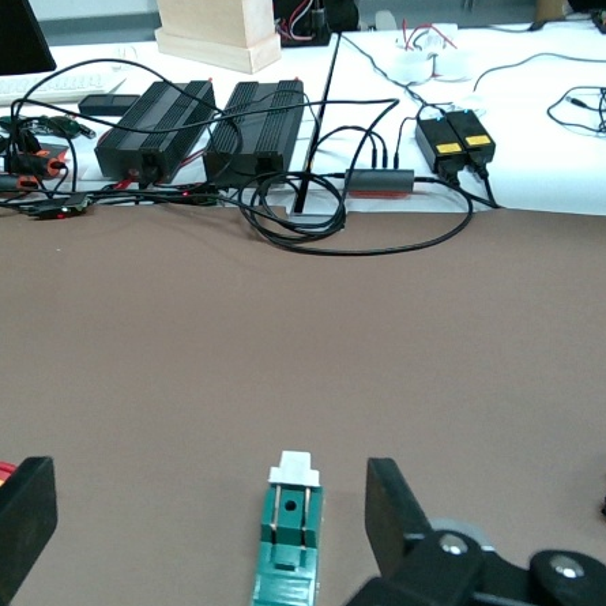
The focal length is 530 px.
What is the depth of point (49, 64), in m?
0.826
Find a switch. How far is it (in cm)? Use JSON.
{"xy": [288, 545], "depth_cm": 38.3}
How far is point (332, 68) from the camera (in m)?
1.071
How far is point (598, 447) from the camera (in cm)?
44.2
